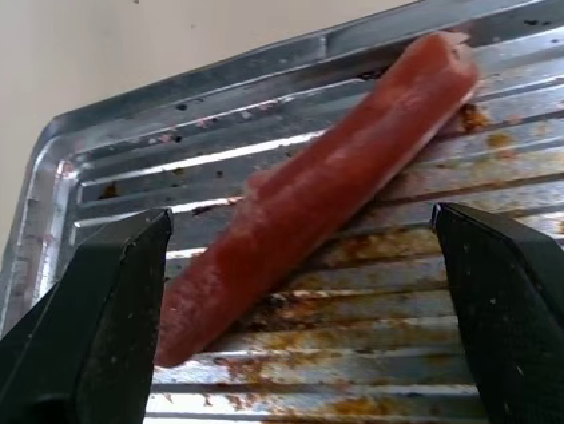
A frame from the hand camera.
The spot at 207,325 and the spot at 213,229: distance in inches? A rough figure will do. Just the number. 1
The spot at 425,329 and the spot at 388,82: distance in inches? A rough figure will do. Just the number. 2
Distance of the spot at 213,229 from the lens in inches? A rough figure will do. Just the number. 5
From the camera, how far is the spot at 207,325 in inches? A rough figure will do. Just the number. 5
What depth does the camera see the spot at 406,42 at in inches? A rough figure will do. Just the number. 5
